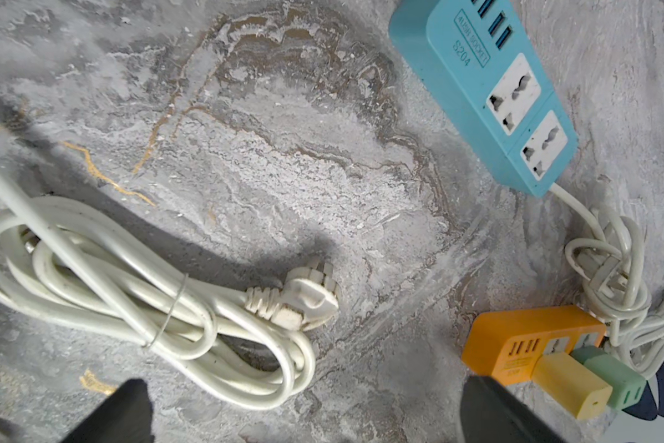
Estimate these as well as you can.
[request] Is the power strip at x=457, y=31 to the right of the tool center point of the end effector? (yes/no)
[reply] Yes
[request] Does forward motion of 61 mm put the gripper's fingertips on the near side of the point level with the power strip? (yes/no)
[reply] Yes
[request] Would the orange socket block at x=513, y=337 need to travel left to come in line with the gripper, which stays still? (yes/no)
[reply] Yes
